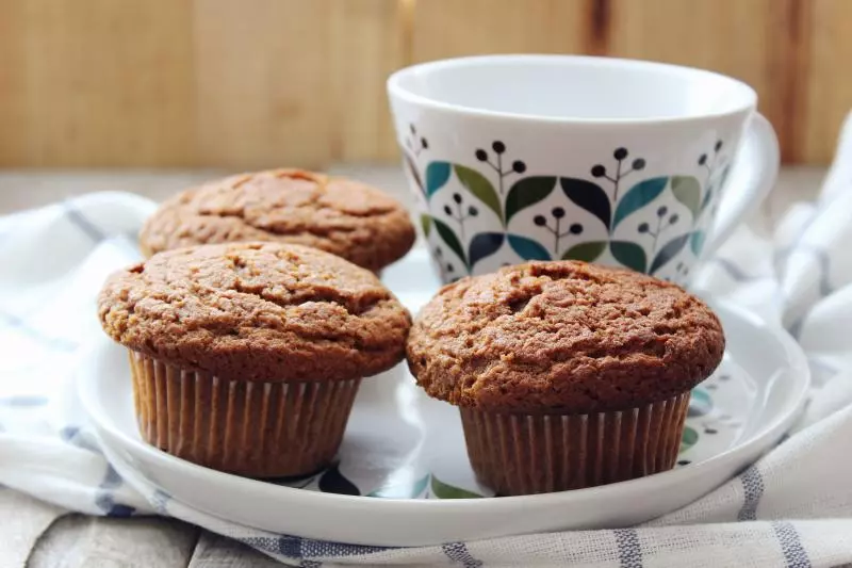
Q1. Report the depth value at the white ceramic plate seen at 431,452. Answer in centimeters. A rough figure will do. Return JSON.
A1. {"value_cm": 48}

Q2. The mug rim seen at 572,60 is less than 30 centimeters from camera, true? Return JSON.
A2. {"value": false}

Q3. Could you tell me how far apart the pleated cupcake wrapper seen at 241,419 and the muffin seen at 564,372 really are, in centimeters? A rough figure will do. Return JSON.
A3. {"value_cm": 9}

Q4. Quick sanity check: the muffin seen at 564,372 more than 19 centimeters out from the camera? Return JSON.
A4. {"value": true}

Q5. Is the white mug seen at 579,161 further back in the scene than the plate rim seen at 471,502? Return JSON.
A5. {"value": true}

